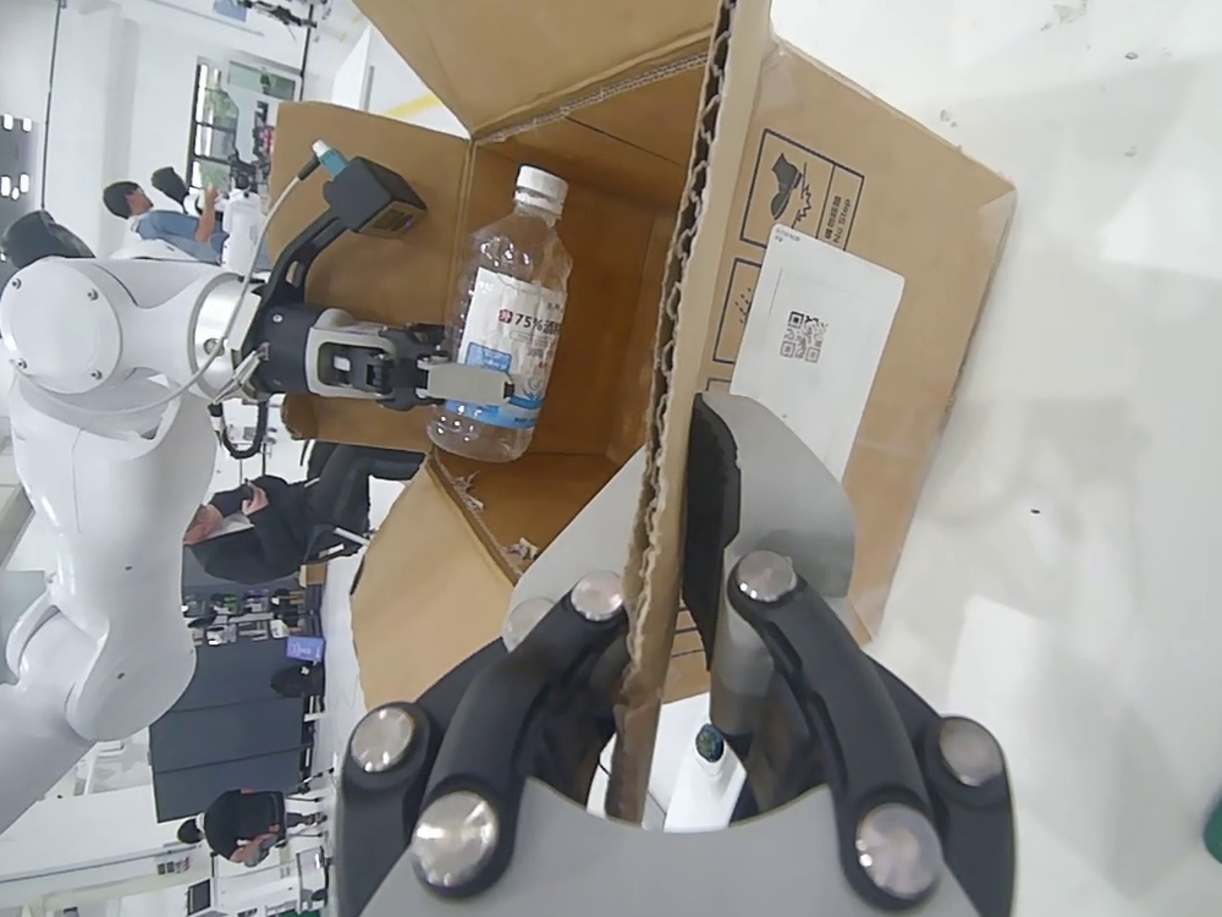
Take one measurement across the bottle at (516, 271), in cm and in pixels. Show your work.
Real span ≈ 18.3 cm
Edges: (475, 460), (540, 168)
Span in the image = √((540 − 475)² + (460 − 168)²) = 299 px
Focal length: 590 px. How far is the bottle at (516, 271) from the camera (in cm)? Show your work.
Depth = focal length × real span ÷ span in the image = 590 × 18.3 ÷ 299 = 36.1 cm
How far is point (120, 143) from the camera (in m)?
4.574
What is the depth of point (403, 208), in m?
0.359
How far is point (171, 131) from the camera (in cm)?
477.1
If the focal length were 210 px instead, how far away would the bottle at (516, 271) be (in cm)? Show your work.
Depth = focal length × real span ÷ span in the image = 210 × 18.3 ÷ 299 = 12.9 cm
